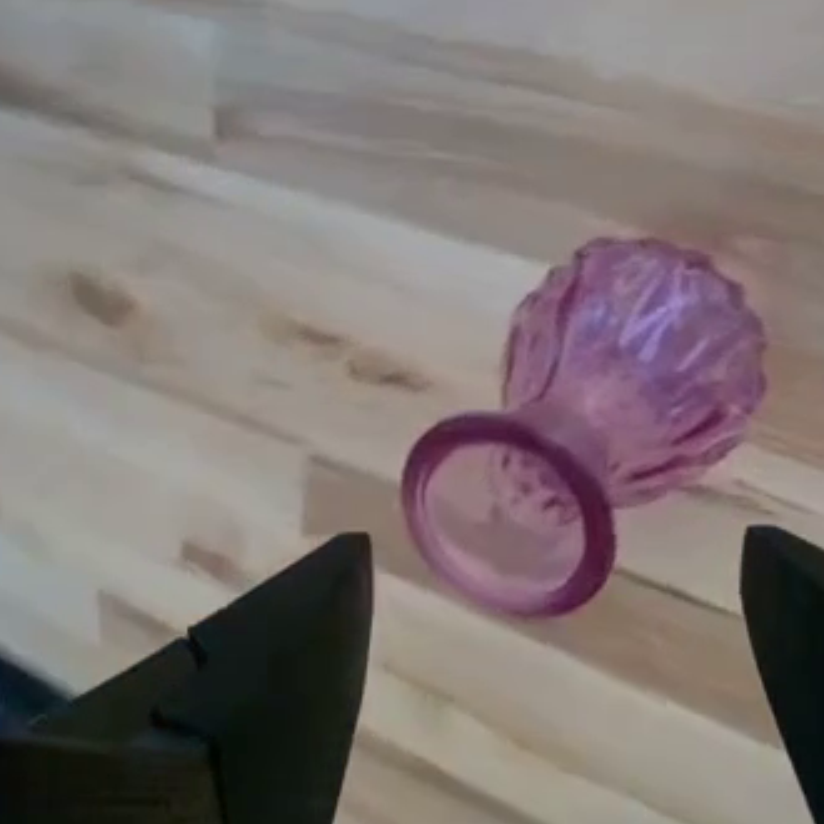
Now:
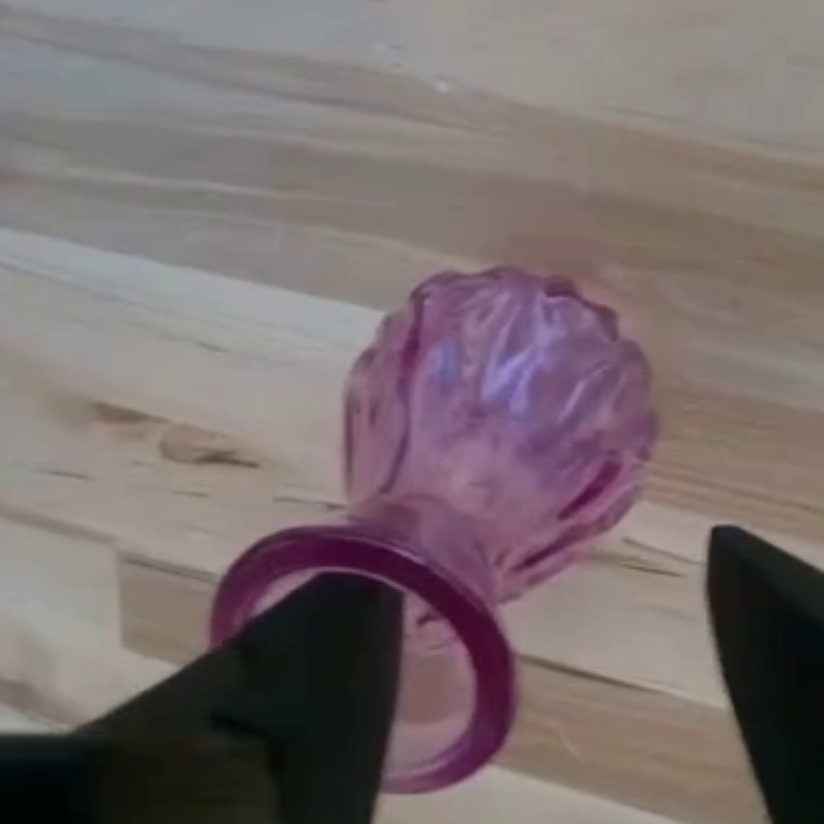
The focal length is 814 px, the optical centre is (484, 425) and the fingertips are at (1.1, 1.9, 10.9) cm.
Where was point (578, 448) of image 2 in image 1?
[693, 393]
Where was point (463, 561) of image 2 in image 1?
[591, 458]
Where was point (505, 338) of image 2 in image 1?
[646, 298]
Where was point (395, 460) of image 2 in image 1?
[546, 380]
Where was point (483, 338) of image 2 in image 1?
[628, 295]
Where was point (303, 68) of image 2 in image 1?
[494, 54]
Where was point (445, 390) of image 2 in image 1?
[591, 333]
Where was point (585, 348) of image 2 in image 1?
[712, 314]
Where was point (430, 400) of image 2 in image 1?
[579, 339]
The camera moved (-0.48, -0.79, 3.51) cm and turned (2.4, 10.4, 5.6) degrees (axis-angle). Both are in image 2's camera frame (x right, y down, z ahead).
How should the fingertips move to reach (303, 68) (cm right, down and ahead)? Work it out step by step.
In image 1: (494, 54)
Lens distortion: small
With the camera's turn undone = (494, 54) rotated by (-2.4, -10.4, -5.6) degrees = (311, 96)
Shift in y = 96 − 68 = 28 px
Pixels from centre = 96 − 425 = -329 px
Depth = (focal length × move down − pixels from centre × move ahead) / shift = (814 × (-0.79) − (-329) × 3.51) / 28 = (-643.06 − (-1154.79)) / 28 = 511.73 / 28 = 18.3 cm
Right of the camera = (x − centre x) × depth / focal length = (303 − 484) × 18.3 / 814 = -4.1 cm
Down from the camera = (y − centre y) × depth / focal length = (68 − 425) × 18.3 / 814 = -8.0 cm
Offset = (right, down, depth) − fingertips = (-4.1, -8.0, 18.3) − (1.1, 1.9, 10.9) = (-5.2, -9.9, 7.4) cm
Would closing now pinch that exact spot? no
